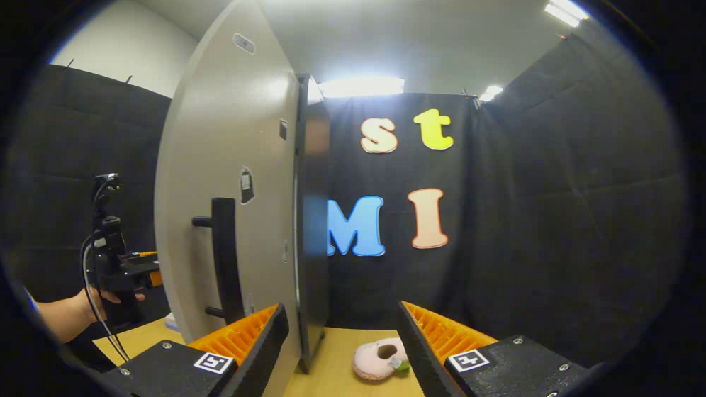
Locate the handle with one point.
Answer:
(225, 260)

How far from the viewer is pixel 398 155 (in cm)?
108.2

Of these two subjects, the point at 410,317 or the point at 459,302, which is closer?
the point at 410,317

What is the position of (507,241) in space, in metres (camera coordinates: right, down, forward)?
(0.604, 0.182, 0.717)

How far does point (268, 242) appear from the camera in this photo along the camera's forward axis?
12.70 inches

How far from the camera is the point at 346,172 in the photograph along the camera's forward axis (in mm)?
1081

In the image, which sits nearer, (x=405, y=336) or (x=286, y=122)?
(x=405, y=336)

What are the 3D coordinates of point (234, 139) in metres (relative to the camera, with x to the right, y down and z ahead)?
(-0.140, -0.081, 0.236)

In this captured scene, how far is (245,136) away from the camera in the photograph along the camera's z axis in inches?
10.19

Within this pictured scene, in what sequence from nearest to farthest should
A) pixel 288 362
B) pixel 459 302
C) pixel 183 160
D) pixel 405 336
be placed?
pixel 405 336
pixel 183 160
pixel 288 362
pixel 459 302

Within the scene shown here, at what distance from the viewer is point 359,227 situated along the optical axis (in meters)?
1.001

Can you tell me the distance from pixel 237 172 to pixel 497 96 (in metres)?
1.203

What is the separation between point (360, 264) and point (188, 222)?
0.876m

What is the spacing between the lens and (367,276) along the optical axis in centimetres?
94.3

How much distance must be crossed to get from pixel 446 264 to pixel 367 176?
1.912ft

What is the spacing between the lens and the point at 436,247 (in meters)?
0.933

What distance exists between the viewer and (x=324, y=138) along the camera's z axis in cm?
68.9

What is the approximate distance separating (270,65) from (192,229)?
331 mm
